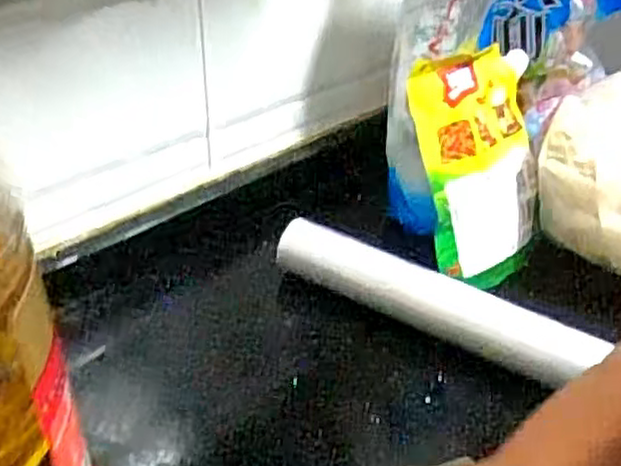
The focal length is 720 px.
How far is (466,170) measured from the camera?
57.9 centimetres

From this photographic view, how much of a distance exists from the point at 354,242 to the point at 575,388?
0.257 m

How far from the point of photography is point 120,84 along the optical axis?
556 millimetres

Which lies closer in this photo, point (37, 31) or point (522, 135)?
point (37, 31)

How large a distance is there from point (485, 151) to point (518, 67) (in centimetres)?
9.1

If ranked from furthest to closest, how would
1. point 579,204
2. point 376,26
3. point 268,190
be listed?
point 376,26, point 268,190, point 579,204

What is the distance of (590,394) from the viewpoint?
35.5 cm

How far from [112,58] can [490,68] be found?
0.967ft

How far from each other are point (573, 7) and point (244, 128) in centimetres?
31.9

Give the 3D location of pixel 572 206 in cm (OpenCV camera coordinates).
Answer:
(21.3, -2.2, 56.7)

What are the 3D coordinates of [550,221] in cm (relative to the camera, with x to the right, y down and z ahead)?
(20.2, -1.0, 59.0)

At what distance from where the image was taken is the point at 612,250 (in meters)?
0.564

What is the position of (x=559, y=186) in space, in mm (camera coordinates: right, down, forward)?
(201, -38, 566)

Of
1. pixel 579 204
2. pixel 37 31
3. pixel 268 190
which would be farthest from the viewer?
pixel 268 190

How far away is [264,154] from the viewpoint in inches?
27.10

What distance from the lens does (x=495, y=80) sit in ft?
1.949

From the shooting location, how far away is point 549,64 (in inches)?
27.06

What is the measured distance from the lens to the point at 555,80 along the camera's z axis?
70.2 cm

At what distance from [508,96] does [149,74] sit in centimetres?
29.7

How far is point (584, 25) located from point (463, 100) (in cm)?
18.4

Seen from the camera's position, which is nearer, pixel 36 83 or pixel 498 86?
pixel 36 83

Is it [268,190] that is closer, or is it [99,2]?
[99,2]

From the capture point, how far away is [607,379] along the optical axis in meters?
0.352
